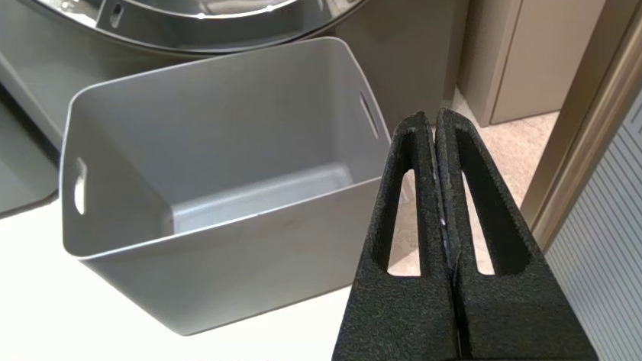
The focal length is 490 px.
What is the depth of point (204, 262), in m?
0.55
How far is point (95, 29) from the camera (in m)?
0.59
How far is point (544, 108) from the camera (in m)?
0.95
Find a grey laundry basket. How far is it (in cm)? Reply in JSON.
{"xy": [225, 153], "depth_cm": 78.1}
